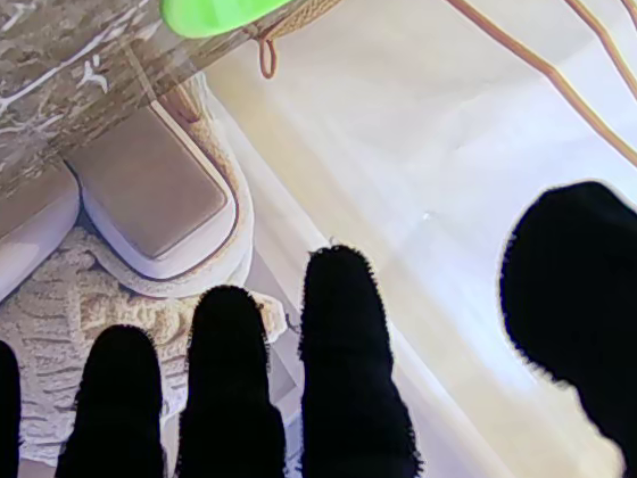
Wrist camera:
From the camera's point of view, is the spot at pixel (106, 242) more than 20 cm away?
yes
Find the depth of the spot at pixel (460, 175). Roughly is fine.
54 cm
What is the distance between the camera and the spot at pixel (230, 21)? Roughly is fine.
23 cm
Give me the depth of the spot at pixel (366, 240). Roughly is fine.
50 cm
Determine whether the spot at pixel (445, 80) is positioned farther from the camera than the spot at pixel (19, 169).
yes
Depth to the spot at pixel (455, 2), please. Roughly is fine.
60 cm
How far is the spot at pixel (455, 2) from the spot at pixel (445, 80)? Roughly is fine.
8 cm
